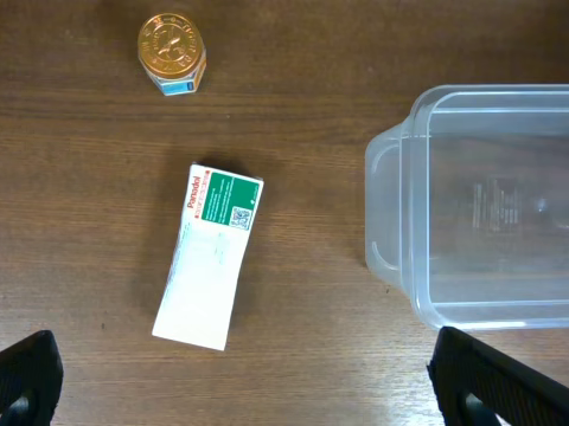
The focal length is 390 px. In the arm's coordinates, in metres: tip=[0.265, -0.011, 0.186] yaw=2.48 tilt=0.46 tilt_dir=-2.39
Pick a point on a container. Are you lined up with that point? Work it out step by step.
Container: pixel (498, 170)
Spot straight below the gripper: (229, 261)
Error right in the picture: about 0.217 m
Error up in the picture: about 0.070 m
Picture right, in the arm's axes = (cos(yaw), sin(yaw)) = (cos(2.48), sin(2.48)) = (-0.789, 0.614)
Picture up, in the arm's axes = (-sin(yaw), cos(yaw)) = (-0.614, -0.789)
Move = error right * picture right + error up * picture up = 0.217 * (-0.789, 0.614) + 0.070 * (-0.614, -0.789) = (-0.214, 0.078) m
Goal = tip + move = (0.265, -0.011) + (-0.214, 0.078) = (0.051, 0.067) m
Length of the move = sqrt((-0.214)^2 + 0.078^2) = 0.228 m
Lined up (within 0.02 m)? 0.228 >= 0.02, so no
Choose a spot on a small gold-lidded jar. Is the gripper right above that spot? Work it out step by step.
Small gold-lidded jar: pixel (171, 45)
Spot straight below the gripper: (229, 261)
Error right in the picture: about -0.038 m
Error up in the picture: about 0.137 m
Picture right, in the arm's axes = (cos(yaw), sin(yaw)) = (cos(2.48), sin(2.48)) = (-0.789, 0.614)
Picture up, in the arm's axes = (-sin(yaw), cos(yaw)) = (-0.614, -0.789)
Move = error right * picture right + error up * picture up = -0.038 * (-0.789, 0.614) + 0.137 * (-0.614, -0.789) = (-0.054, -0.131) m
Goal = tip + move = (0.265, -0.011) + (-0.054, -0.131) = (0.211, -0.142) m
Length of the move = sqrt((-0.054)^2 + (-0.131)^2) = 0.142 m
Lined up (within 0.02 m)? 0.142 >= 0.02, so no
